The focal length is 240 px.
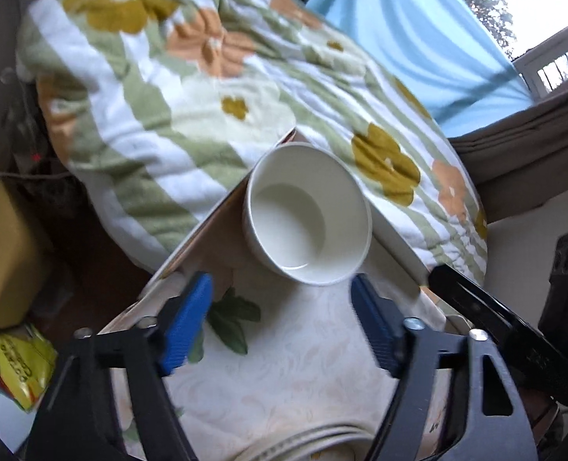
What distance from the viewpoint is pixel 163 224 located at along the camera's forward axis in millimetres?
342

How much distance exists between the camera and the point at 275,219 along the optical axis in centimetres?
21.6

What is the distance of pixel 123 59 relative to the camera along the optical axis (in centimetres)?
29.4

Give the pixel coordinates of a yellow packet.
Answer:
(17, 365)

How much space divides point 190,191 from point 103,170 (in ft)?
0.519

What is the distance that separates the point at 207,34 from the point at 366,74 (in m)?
0.540

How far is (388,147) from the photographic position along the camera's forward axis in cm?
62.9

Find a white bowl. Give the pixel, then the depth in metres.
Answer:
(309, 215), 0.232 metres

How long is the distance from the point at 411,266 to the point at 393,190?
1.295 feet

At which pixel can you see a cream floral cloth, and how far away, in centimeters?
[301, 361], 19.5 centimeters

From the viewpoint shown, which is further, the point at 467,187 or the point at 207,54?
the point at 467,187

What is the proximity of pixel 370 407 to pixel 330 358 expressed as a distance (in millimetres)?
104

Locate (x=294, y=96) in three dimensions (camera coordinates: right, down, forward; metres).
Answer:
(0.027, -0.329, 0.527)

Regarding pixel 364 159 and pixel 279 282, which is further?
pixel 364 159

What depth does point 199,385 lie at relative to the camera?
0.152 metres

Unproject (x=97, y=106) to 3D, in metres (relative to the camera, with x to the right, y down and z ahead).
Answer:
(-0.322, -0.207, 0.275)

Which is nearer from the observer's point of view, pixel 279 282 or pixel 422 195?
pixel 279 282

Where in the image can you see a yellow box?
[1,248]

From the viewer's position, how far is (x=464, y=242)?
78.6cm

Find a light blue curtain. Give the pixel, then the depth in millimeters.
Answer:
(429, 42), 746 millimeters

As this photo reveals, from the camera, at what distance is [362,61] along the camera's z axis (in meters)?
0.656

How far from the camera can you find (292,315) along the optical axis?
202 millimetres

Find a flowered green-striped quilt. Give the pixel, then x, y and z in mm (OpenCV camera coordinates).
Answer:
(188, 105), at (-183, -238, 388)
